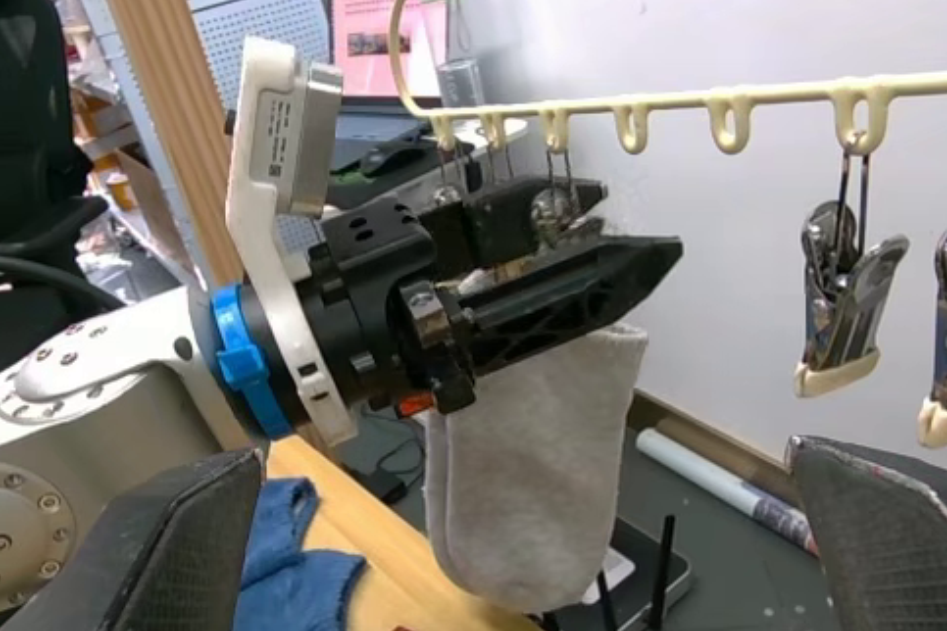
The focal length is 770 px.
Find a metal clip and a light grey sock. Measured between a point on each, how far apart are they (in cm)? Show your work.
Metal clip: at (849, 318), depth ≈ 19.1 cm
Light grey sock: at (524, 465), depth ≈ 33.8 cm
Offset in the image plane ≈ 8.7 cm
Depth offset = 33.8 - 19.1 = 14.7 cm
Straight-line distance = √(offset in the image plane² + depth offset²) = √(8.7² + 14.7²) = 17.1 cm
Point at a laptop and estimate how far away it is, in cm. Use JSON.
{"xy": [367, 26], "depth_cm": 141.2}
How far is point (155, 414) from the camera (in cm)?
22.0
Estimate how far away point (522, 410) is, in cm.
32.2
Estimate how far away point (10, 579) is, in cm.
21.2
